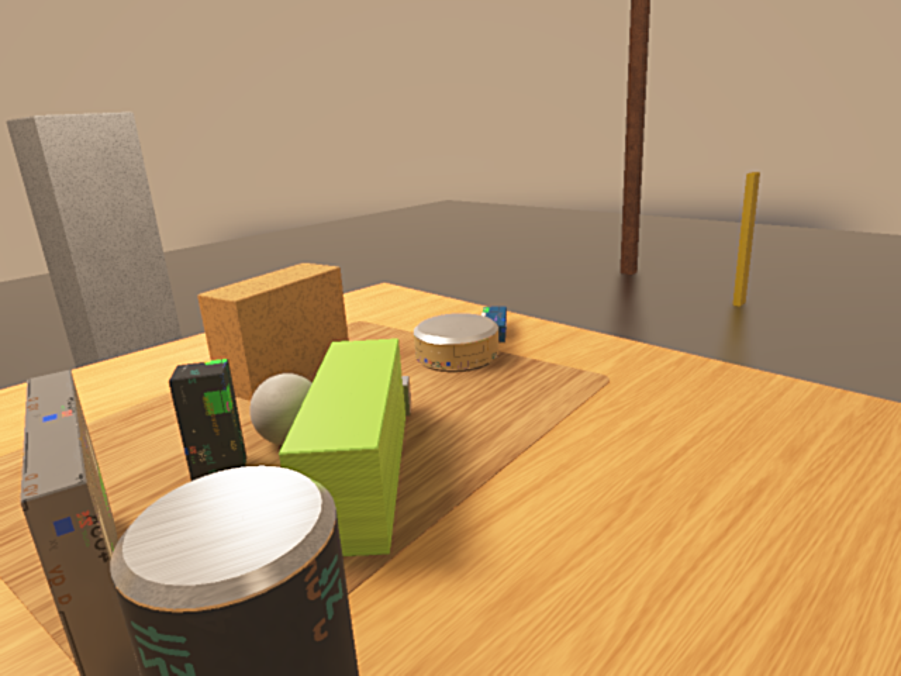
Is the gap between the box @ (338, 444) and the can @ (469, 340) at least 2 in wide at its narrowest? yes
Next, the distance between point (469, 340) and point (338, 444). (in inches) 11 in
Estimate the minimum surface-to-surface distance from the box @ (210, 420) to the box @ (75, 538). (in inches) 2 in
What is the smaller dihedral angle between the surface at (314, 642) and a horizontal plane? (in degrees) 90°
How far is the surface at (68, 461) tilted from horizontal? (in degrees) 0°
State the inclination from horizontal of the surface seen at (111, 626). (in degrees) 90°
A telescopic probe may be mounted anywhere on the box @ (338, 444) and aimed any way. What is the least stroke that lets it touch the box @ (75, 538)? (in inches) 3 in
